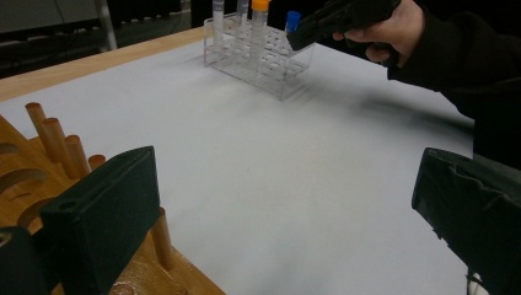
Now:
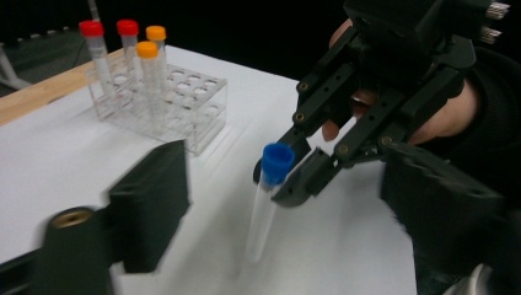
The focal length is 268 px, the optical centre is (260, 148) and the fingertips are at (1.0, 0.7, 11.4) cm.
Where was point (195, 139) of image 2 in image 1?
[283, 86]
